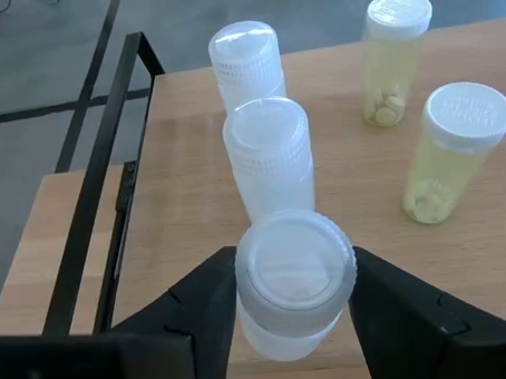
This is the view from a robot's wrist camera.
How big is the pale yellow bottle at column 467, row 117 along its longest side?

6.2 centimetres

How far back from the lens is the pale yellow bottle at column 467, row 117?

12.0 centimetres

